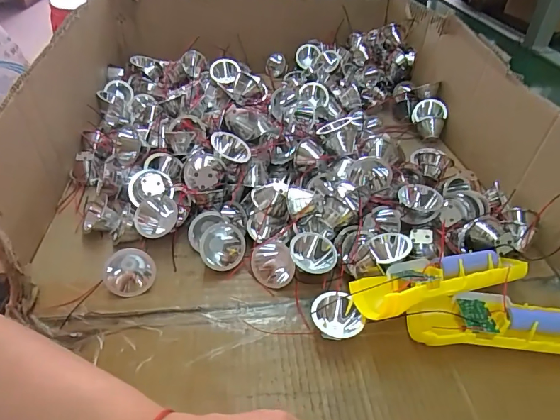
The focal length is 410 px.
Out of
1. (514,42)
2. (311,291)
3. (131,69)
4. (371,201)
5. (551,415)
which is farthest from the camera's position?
(514,42)

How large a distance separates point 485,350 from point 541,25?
28.85 inches

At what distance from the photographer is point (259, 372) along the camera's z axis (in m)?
0.324

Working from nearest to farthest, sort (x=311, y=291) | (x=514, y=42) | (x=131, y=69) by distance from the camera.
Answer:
(x=311, y=291)
(x=131, y=69)
(x=514, y=42)

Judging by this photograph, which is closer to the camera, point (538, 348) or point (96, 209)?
point (538, 348)

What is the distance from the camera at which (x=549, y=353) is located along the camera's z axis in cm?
32.6

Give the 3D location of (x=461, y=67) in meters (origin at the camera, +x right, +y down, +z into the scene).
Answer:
(0.229, -0.180, 0.521)

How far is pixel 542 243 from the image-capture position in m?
0.392

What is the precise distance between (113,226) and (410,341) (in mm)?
299

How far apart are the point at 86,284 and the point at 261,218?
169mm

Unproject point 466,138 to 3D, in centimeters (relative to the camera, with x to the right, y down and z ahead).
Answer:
(23.2, -8.9, 51.5)

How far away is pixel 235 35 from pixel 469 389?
0.596 meters

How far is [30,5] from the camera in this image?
2061 millimetres

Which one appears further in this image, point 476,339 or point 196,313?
point 196,313

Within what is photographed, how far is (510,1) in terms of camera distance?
897 millimetres

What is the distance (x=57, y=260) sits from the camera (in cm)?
38.0

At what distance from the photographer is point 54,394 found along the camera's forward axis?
222 millimetres

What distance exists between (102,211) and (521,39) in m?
0.848

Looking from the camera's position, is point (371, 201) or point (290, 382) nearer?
point (290, 382)

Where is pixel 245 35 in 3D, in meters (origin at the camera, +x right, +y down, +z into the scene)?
(-0.057, -0.288, 0.676)

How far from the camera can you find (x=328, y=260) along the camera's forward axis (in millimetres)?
365

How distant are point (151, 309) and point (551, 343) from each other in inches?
12.66

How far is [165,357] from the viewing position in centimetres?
33.4
